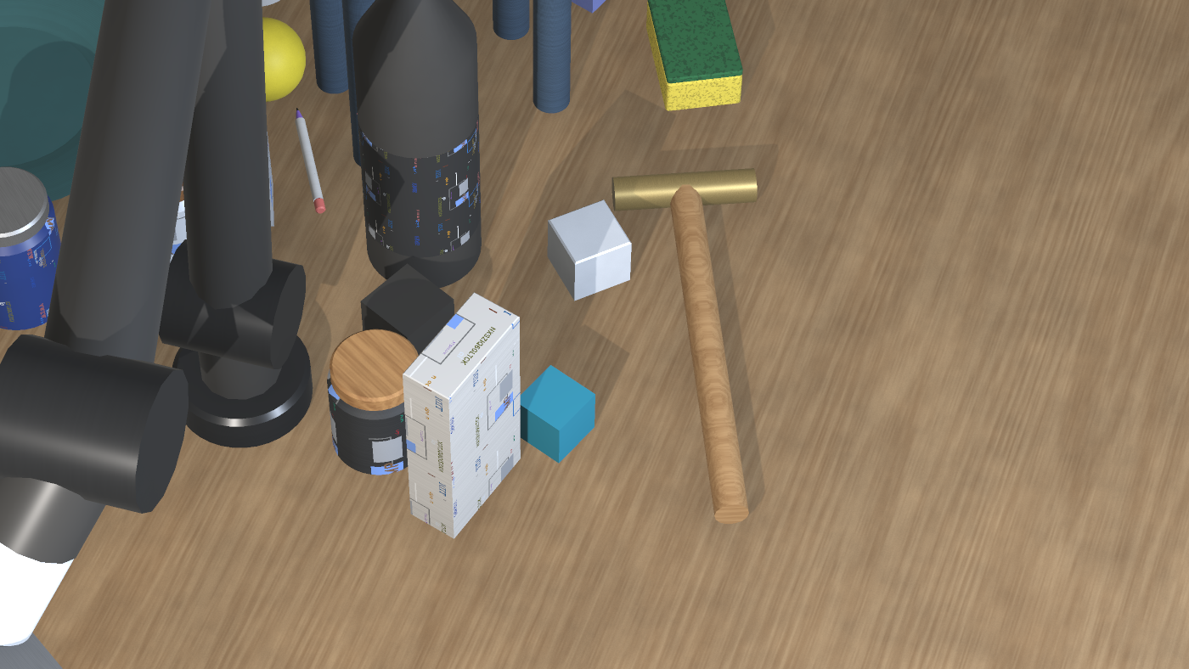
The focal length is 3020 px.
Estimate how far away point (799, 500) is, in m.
2.181
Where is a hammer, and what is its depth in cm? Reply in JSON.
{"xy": [701, 310], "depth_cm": 225.1}
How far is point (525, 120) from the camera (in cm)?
239.3
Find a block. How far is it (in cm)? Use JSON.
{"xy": [556, 413], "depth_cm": 217.2}
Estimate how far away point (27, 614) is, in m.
1.584
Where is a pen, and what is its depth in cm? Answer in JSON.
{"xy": [309, 163], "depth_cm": 235.3}
